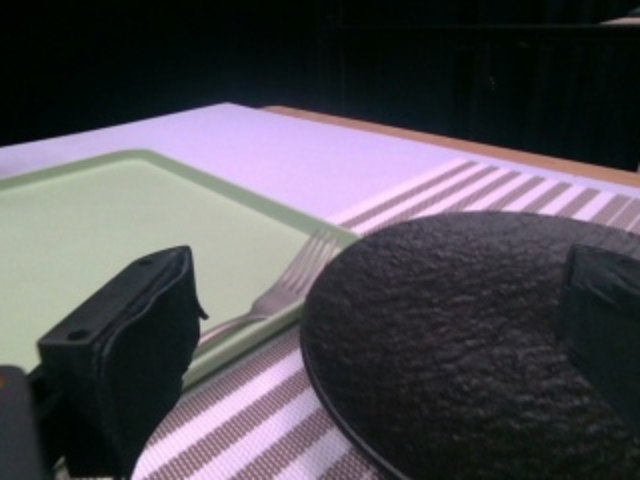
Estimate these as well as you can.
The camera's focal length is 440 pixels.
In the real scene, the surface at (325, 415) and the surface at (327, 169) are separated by 301 mm, point to point.
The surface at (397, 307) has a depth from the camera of 214 mm.
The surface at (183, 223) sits 338 mm from the camera.
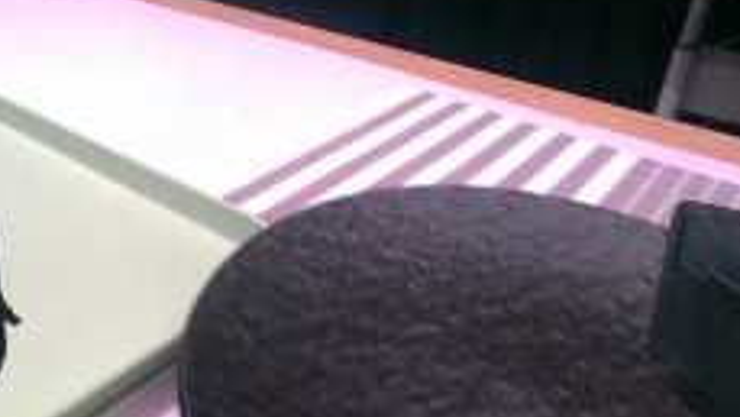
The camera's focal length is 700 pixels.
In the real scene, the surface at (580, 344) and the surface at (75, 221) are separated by 202 mm, point to point.
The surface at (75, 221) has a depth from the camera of 288 mm.
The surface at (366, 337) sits 235 mm from the camera.
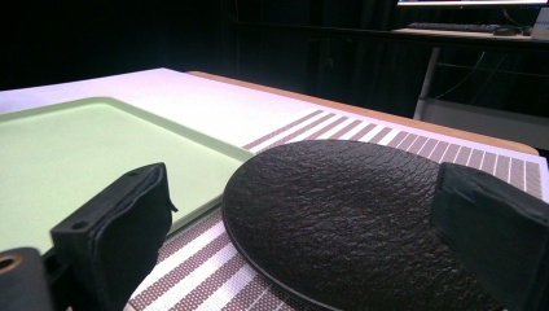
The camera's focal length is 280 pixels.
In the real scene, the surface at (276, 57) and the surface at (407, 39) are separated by 1181 mm, point to point.
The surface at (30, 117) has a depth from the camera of 408 mm.
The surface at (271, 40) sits 2074 mm from the camera.
